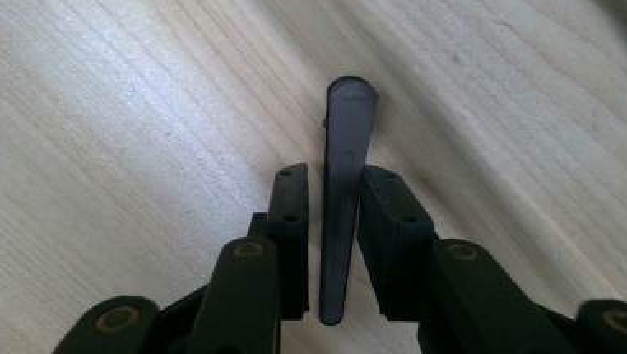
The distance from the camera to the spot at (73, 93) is 10.5 centimeters.
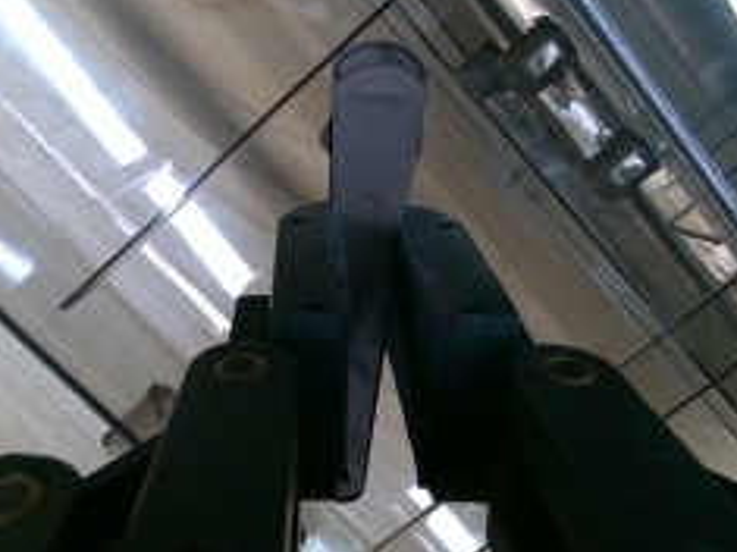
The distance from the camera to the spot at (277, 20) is 16.8 centimeters.
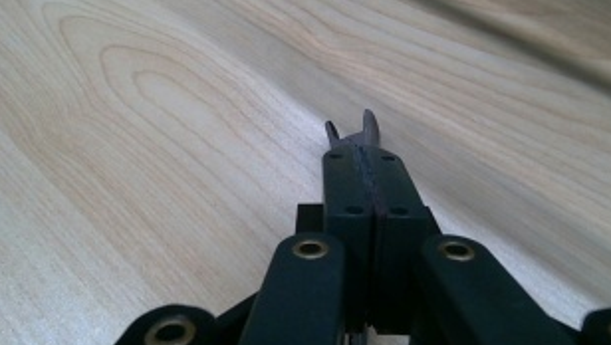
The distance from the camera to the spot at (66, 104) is 15.6 centimeters.
